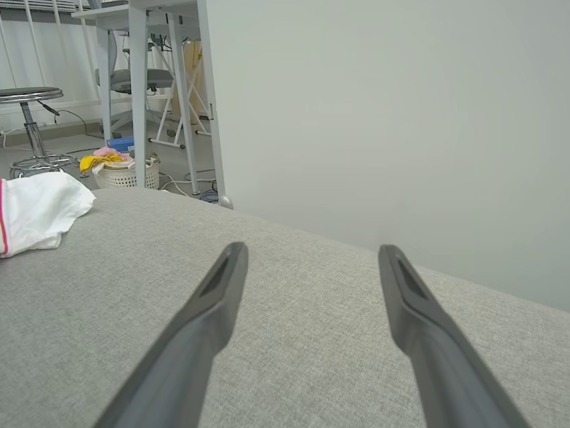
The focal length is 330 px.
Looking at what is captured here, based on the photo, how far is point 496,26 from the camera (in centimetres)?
38.2

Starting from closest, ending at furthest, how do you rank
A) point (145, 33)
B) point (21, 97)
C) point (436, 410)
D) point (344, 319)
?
point (436, 410) < point (344, 319) < point (145, 33) < point (21, 97)

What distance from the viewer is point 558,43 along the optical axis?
351mm

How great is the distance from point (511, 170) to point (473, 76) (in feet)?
0.438

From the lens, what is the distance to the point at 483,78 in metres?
0.409

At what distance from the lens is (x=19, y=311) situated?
24.9cm

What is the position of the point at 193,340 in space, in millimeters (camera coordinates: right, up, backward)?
(-21, -29, -75)

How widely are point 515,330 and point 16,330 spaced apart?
13.85 inches

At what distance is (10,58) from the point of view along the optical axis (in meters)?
2.421

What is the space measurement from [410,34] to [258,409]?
0.480 metres

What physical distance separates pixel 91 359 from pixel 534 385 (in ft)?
0.870

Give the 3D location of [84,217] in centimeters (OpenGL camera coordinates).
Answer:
(-24.6, -0.4, -41.3)

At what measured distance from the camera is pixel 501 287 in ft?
1.572

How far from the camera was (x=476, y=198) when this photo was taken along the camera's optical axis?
0.462 meters

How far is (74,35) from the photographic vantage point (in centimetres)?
270.2

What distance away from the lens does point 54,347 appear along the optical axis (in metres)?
0.214

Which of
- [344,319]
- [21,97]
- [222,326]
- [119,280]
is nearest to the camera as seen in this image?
[222,326]

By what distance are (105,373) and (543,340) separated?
0.287m

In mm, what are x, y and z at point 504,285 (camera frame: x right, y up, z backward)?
(331, -108, -475)

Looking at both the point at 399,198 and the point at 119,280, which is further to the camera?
the point at 399,198

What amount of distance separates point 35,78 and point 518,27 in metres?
3.220

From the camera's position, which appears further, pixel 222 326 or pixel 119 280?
pixel 119 280
